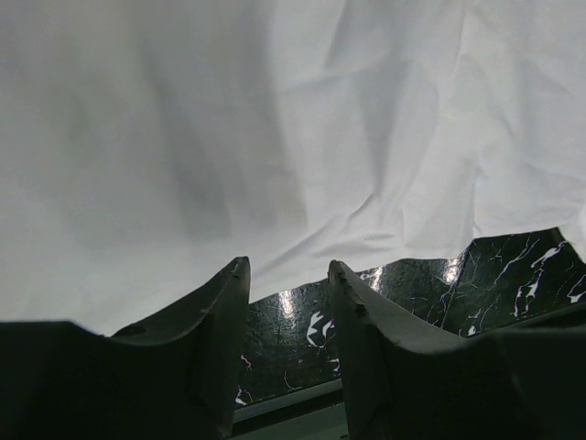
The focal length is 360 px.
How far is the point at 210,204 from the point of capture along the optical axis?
0.499 feet

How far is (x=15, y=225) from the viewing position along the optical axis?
0.439 ft

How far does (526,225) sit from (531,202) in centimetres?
1.9

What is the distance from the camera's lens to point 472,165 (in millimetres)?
181

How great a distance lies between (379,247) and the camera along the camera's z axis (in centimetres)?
19.9

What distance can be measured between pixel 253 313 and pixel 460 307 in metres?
0.158

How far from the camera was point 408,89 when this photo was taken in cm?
14.6

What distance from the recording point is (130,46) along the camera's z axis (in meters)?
0.111

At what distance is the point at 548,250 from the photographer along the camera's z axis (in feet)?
0.825

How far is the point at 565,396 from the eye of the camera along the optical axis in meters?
0.031

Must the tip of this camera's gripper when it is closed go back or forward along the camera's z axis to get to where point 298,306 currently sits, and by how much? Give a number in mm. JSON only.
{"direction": "forward", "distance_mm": 60}

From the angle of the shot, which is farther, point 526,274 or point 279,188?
point 526,274

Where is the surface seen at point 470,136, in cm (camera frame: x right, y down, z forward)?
(8.4, -4.2, 16.9)

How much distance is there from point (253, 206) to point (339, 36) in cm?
7.6

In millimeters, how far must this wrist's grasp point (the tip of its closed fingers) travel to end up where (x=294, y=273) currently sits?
42

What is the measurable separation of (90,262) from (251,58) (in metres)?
0.108

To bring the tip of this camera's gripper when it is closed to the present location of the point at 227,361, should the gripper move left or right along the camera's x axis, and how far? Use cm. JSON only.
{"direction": "left", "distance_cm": 1.8}

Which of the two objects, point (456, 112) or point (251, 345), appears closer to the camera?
point (456, 112)

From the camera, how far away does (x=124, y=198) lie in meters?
0.140

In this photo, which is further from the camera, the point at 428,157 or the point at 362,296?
the point at 428,157

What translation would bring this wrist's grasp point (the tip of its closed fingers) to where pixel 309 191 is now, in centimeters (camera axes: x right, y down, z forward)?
(0.9, -3.4, 1.3)

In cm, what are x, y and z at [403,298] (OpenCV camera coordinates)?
(7.2, 4.9, 23.4)

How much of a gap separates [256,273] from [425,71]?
12.0 cm

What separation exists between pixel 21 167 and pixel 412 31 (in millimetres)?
149

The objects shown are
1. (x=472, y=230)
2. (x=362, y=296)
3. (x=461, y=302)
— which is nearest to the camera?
(x=362, y=296)

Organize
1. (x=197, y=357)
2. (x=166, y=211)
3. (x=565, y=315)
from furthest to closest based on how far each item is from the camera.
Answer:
(x=565, y=315) > (x=166, y=211) > (x=197, y=357)

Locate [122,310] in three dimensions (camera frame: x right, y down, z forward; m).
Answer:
(-0.084, 0.042, 0.173)
